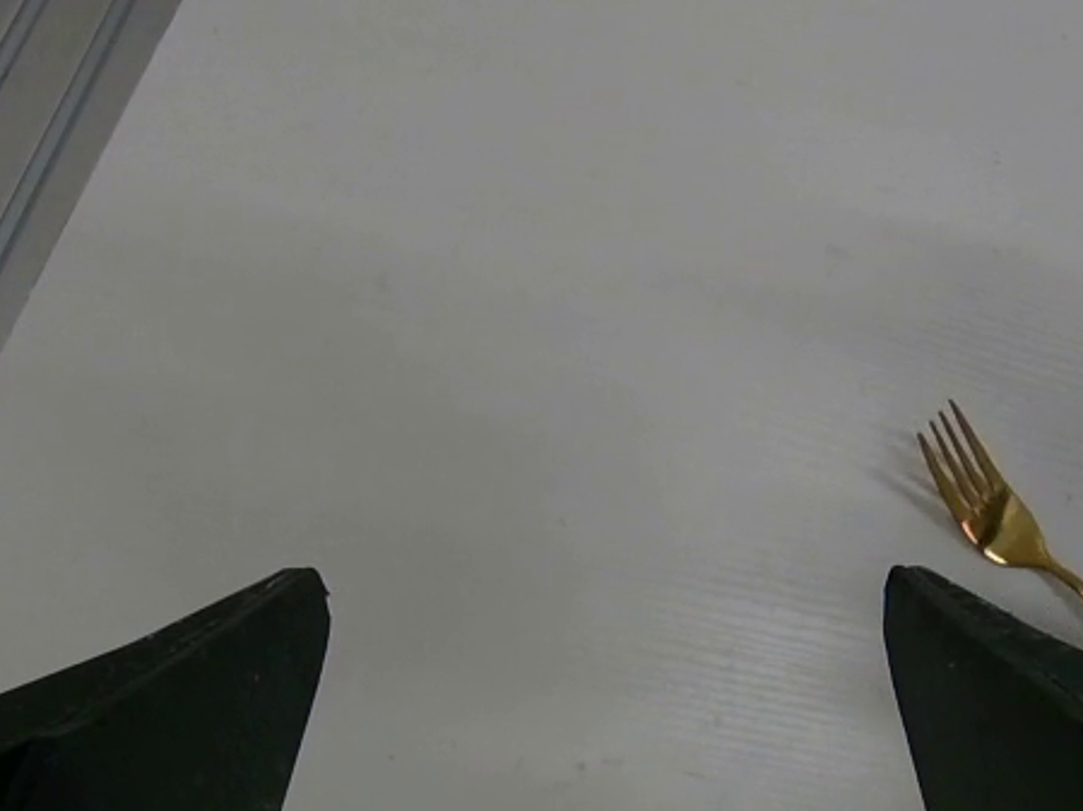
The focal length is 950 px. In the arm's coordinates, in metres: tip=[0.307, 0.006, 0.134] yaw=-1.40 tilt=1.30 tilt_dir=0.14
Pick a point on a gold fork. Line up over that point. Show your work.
Gold fork: at (990, 508)
Spot straight below the gripper: (562, 718)
Offset right in the image ≈ 0.134 m
Offset up in the image ≈ 0.066 m
Image right, in the arm's axes = (cos(yaw), sin(yaw)) = (cos(-1.40), sin(-1.40)) = (0.170, -0.985)
Image up, in the arm's axes = (-sin(yaw), cos(yaw)) = (0.985, 0.170)
Move = offset right × image right + offset up × image up = 0.134 × (0.170, -0.985) + 0.066 × (0.985, 0.170) = (0.088, -0.121) m
Target = tip + move = (0.307, 0.006) + (0.088, -0.121) = (0.395, -0.115) m
Length of the move = √(0.088² + (-0.121)²) = 0.150 m
Lined up to begin with (within 0.02 m)? 0.150 ≥ 0.02, so no
